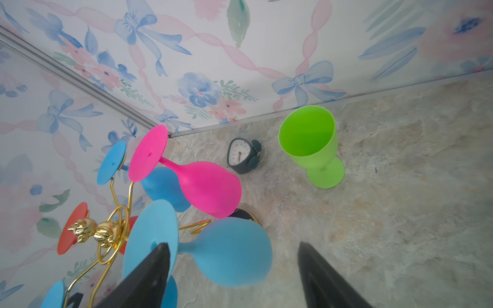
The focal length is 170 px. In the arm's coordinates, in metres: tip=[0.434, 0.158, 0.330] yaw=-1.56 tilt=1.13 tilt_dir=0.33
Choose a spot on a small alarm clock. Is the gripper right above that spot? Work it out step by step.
Small alarm clock: pixel (244, 161)
Spot straight below the gripper: (326, 264)
Gap right in the image ~ -0.132 m
Gap up in the image ~ 0.220 m
Image right, in the arm's axes = (cos(yaw), sin(yaw)) = (cos(-1.56), sin(-1.56)) = (0.011, -1.000)
Image up, in the arm's axes = (-sin(yaw), cos(yaw)) = (1.000, 0.011)
Move = gap right * image right + gap up * image up = -0.132 * (0.011, -1.000) + 0.220 * (1.000, 0.011) = (0.219, 0.134) m
New position = tip + move = (0.434, 0.158) + (0.219, 0.134) = (0.653, 0.292) m
Length of the move = sqrt(0.219**2 + 0.134**2) = 0.257 m
Lined up (within 0.02 m)? 0.257 >= 0.02, so no
